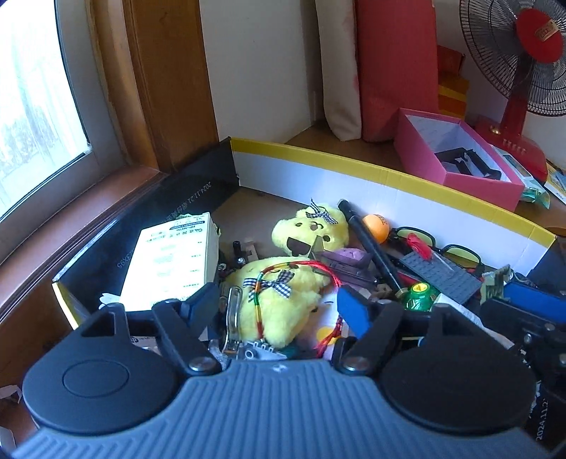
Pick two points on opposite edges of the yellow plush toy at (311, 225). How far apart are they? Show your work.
Real span ~ 9.1 cm
Endpoints: (272, 230), (347, 222)
Apparent span = sqrt((347 - 272)**2 + (230 - 222)**2) = 75 px
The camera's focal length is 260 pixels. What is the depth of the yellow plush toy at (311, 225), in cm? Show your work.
Distance = focal length * real span / apparent span = 260 * 9.1 / 75 = 31.5 cm
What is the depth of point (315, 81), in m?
0.553
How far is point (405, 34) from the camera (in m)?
0.367
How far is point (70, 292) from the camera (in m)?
0.204
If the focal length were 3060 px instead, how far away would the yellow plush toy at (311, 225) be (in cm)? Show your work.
Distance = focal length * real span / apparent span = 3060 * 9.1 / 75 = 371.3 cm
